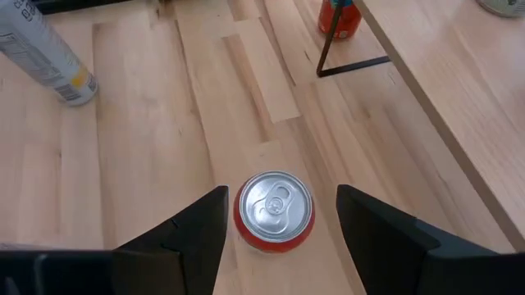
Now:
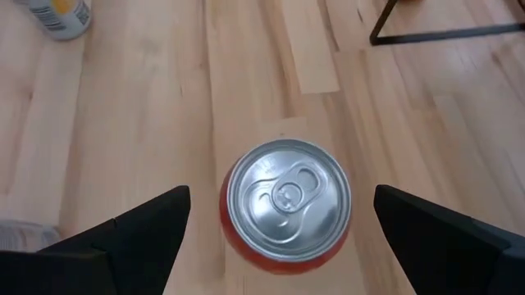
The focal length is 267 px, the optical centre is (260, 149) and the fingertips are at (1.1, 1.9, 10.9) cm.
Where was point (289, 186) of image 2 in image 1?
[274, 199]
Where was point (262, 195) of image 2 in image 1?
[261, 209]
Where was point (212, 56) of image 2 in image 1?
[200, 103]
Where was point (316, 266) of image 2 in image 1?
[299, 242]
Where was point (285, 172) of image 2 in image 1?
[269, 191]
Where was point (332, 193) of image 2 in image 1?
[300, 197]
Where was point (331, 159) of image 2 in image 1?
[296, 178]
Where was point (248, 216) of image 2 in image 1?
[256, 222]
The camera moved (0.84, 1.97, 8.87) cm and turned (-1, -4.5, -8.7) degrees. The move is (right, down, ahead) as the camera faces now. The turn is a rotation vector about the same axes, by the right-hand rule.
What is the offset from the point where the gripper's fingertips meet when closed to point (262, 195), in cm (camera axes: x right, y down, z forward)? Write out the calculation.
Same point in image 1: (261, 209)
Lens distortion: small, but the point shifts too little to triangulate reliably
Estimated depth ~ 11.5 cm
Right of the camera = (x - centre x) * depth / focal length = (262 - 260) * 11.5 / 267 = 0.1 cm
Down from the camera = (y - centre y) * depth / focal length = (195 - 149) * 11.5 / 267 = 2.0 cm
Offset = (right, down, depth) - fingertips = (0.1, 2.0, 11.5) - (1.1, 1.9, 10.9) = (-1.0, 0.1, 0.6) cm
Would closing now pinch that exact spot? maybe
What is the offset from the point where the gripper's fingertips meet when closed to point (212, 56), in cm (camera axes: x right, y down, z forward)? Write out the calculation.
Same point in image 1: (200, 103)
Lens distortion: small
Corrected for the turn = (200, 103) rotated by (1, 4.5, 8.7) degrees = (229, 92)
Shift in y = 92 - 56 = 36 px
Pixels from centre = 92 - 149 = -57 px
Depth = (focal length * move down - pixels from centre * move ahead) / shift = (267 * 1.97 - (-57) * 8.87) / 36 = (525.99 - (-505.59)) / 36 = 1031.58 / 36 = 28.7 cm
Right of the camera = (x - centre x) * depth / focal length = (212 - 260) * 28.7 / 267 = -5.2 cm
Down from the camera = (y - centre y) * depth / focal length = (56 - 149) * 28.7 / 267 = -10.0 cm
Offset = (right, down, depth) - fingertips = (-5.2, -10.0, 28.7) - (1.1, 1.9, 10.9) = (-6.3, -11.9, 17.8) cm
Would closing now pinch that exact spot? no
